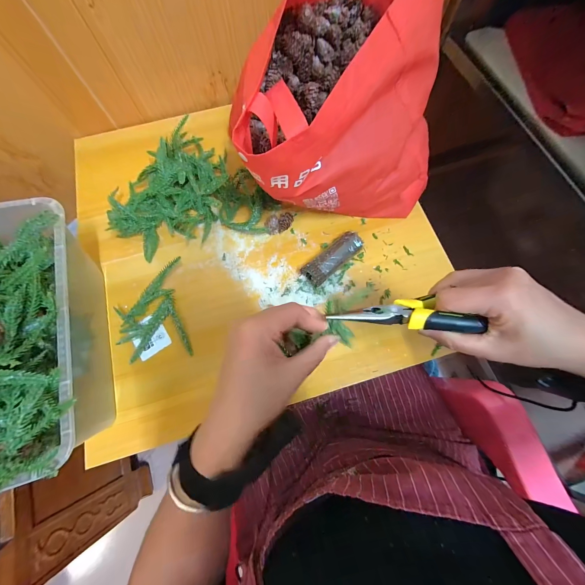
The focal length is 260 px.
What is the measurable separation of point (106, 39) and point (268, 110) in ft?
1.249

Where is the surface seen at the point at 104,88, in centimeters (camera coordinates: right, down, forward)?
(-34.2, -37.1, 46.6)

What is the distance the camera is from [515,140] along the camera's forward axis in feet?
1.655

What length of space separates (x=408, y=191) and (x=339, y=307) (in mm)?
224

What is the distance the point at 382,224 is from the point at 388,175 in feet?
0.296

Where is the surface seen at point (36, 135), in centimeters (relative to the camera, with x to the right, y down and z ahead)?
(-51.4, -31.6, 51.5)

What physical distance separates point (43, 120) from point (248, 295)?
0.540 meters

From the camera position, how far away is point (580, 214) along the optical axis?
42.3 centimetres

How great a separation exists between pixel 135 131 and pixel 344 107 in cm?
50.9

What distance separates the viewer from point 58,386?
23.9cm

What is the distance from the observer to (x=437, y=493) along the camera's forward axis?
7.74 inches

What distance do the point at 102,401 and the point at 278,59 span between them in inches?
21.82

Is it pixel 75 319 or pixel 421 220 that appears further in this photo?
pixel 421 220

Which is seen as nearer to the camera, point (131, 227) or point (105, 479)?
point (131, 227)

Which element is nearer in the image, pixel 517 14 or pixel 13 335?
pixel 13 335

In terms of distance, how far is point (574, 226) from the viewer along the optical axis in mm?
438

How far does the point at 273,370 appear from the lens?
0.180 m

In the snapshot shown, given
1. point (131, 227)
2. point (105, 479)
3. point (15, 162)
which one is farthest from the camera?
point (105, 479)

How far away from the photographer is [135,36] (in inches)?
16.62

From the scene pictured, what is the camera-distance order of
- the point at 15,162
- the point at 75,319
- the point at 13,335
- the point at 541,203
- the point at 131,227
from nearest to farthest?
the point at 13,335, the point at 75,319, the point at 131,227, the point at 541,203, the point at 15,162

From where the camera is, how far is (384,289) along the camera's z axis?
16.22 inches

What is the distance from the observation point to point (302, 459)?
1.272 ft

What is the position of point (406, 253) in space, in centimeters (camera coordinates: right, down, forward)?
(19.1, -6.6, 43.2)
